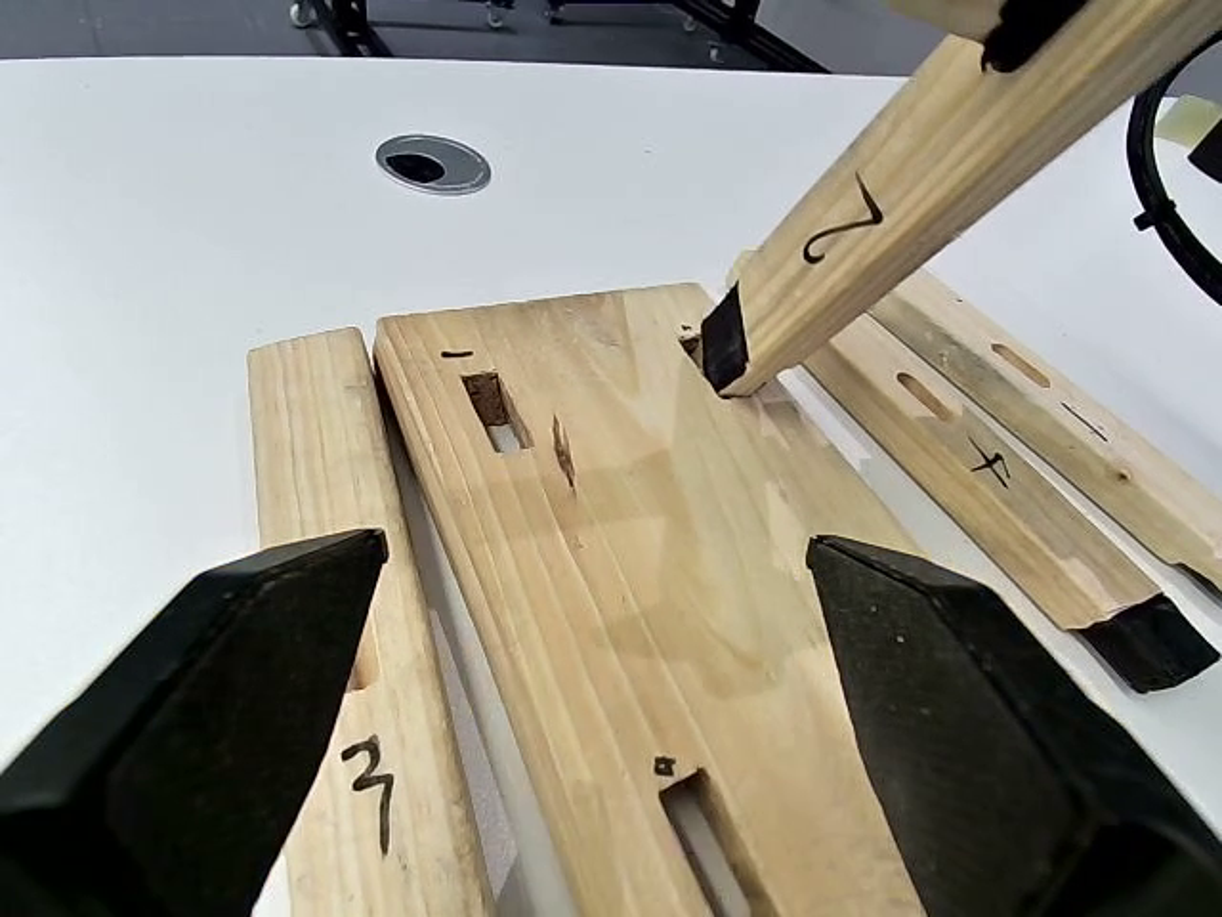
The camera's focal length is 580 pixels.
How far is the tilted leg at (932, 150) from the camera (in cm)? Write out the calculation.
Actual size ≈ 4.1 cm
Endpoints: (891, 97), (983, 215)
Apparent size = √((983 - 891)² + (215 - 97)²) = 150 px
Depth = focal length · actual size / apparent size = 580 · 4.1 / 150 = 15.9 cm
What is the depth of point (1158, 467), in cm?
25.7
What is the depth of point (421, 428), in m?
0.18
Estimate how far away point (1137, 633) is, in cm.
20.1
